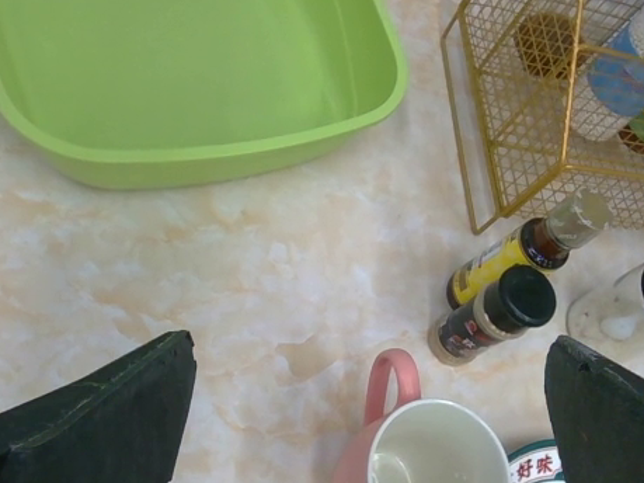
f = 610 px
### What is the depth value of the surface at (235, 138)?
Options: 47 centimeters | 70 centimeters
47 centimeters

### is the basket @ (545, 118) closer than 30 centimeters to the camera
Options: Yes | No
No

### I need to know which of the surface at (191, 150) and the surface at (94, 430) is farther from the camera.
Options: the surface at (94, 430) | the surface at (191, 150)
the surface at (191, 150)

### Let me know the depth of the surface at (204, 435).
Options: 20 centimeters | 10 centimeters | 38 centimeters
38 centimeters

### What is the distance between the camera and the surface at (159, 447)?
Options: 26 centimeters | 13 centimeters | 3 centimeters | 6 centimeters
13 centimeters

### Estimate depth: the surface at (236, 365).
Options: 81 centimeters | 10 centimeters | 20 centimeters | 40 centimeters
40 centimeters

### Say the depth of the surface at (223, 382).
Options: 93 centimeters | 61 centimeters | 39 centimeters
39 centimeters

